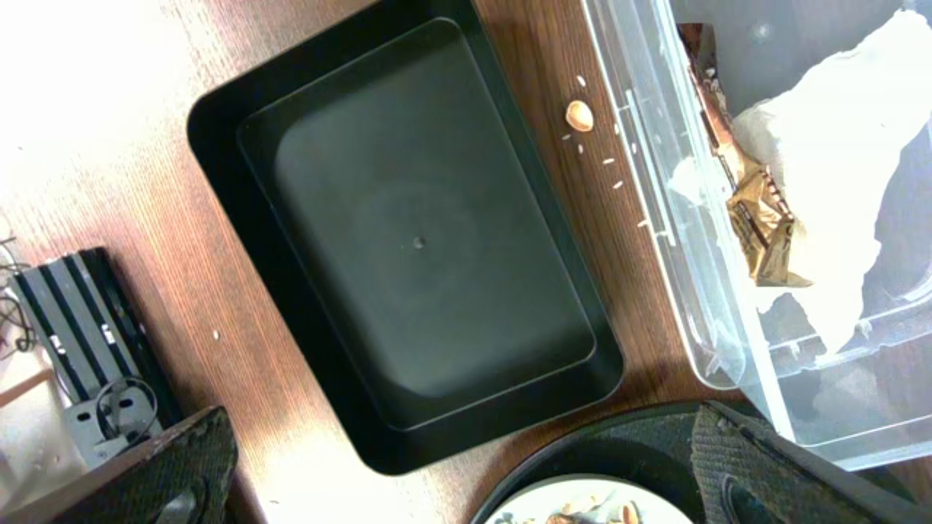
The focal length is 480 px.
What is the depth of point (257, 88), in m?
0.288
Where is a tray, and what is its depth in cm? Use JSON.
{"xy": [364, 146], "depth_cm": 31.4}
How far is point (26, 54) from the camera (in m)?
0.317
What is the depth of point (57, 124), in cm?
32.5
